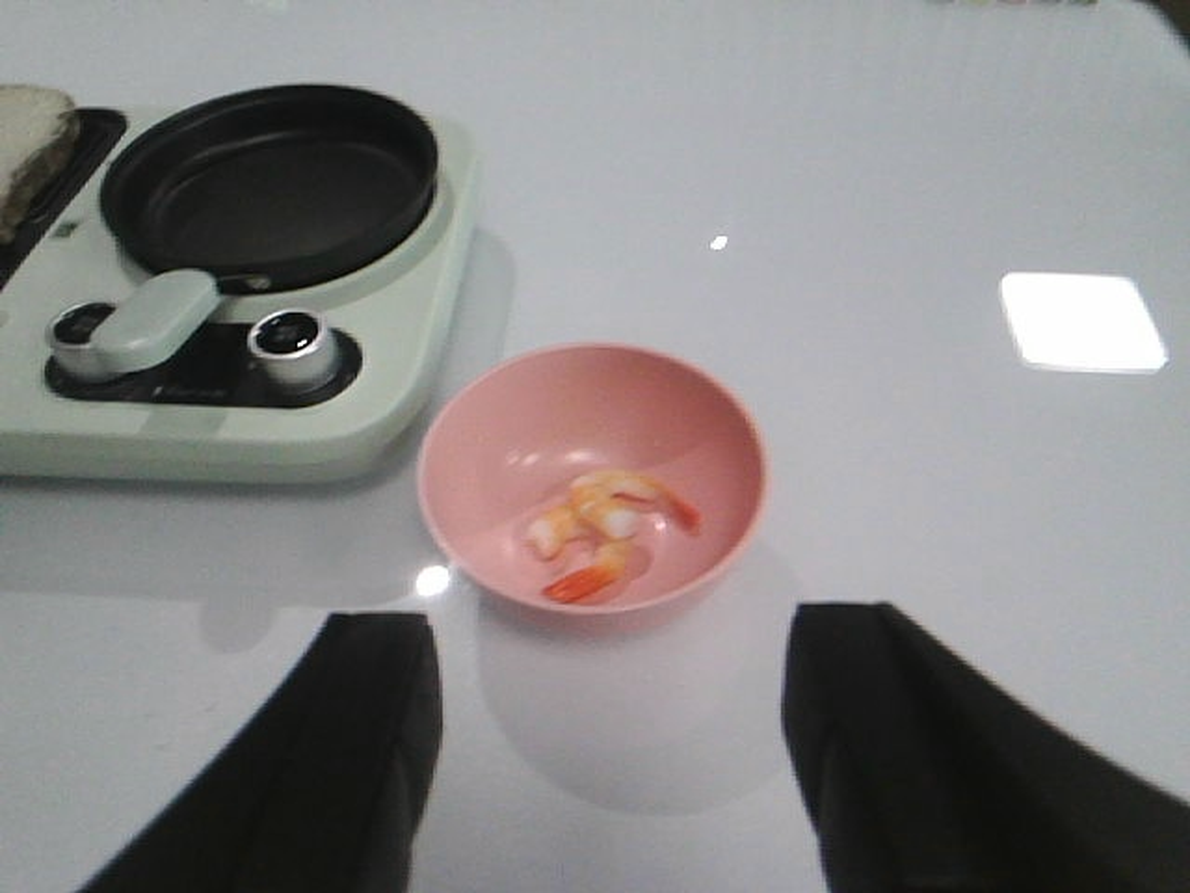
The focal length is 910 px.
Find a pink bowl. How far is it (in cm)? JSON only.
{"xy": [560, 413], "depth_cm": 39.2}
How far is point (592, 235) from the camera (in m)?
0.536
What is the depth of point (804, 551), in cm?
38.4
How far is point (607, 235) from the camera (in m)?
0.536
